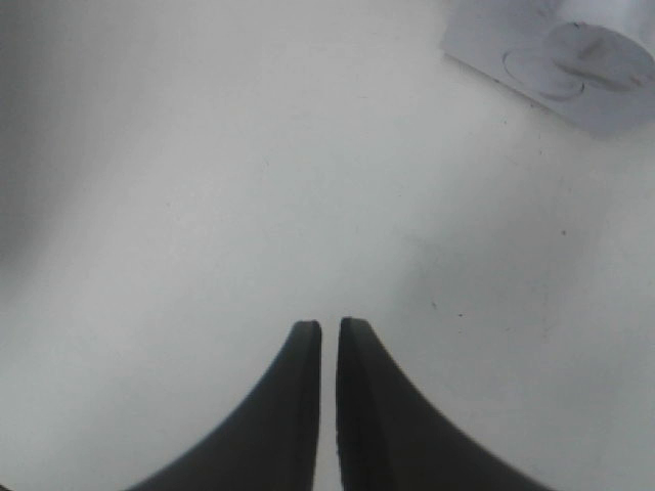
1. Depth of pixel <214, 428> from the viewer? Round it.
approximately 28 cm
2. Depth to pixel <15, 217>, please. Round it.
approximately 28 cm
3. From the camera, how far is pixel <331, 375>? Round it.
approximately 28 cm
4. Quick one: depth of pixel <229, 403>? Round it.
approximately 28 cm
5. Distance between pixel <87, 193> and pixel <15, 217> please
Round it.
approximately 4 cm
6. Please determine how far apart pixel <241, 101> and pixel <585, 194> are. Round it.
approximately 19 cm
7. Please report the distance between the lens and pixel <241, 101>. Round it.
approximately 28 cm
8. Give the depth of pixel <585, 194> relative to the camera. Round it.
approximately 27 cm
